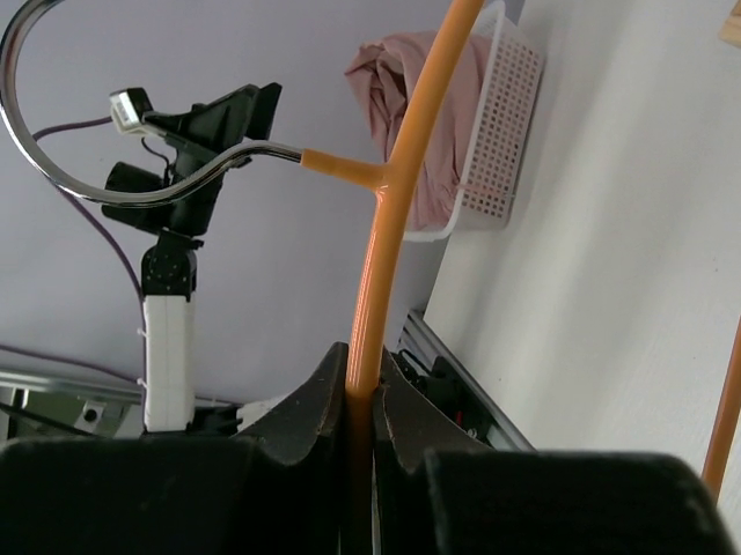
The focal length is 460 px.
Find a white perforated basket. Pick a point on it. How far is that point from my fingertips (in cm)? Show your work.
Where the fingertips would meet: pixel (359, 342), depth ≈ 14.9 cm
White perforated basket: pixel (484, 197), depth ≈ 64.0 cm
Forward = object depth − fingertip depth = 64.0 − 14.9 = 49.1 cm
Right of the fingertips ≈ 16.5 cm
Down from the fingertips ≈ -13.9 cm
Total distance = √(forward² + right² + down²) = √(49.1² + 16.5² + (-13.9)²) = 53.6 cm
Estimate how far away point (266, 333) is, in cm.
94.3
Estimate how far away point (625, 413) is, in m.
0.414
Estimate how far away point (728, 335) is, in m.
0.341
